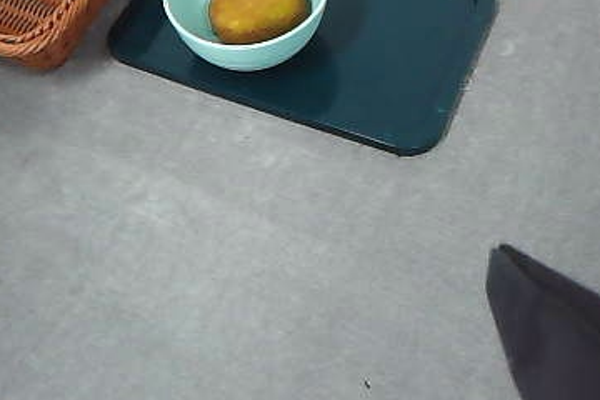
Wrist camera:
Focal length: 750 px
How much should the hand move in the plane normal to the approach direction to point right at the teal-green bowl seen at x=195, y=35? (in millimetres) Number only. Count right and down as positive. -12, 90
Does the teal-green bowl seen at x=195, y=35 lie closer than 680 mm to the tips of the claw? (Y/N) Y.
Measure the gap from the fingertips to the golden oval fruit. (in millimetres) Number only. 426
